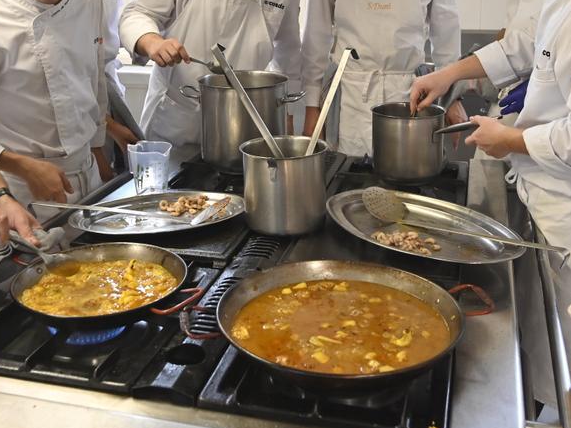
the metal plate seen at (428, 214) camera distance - 6 feet
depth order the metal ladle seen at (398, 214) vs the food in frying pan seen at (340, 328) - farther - the metal ladle
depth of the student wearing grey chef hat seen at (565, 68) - 6 feet
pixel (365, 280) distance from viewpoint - 5 feet
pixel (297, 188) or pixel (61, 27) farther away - pixel (61, 27)
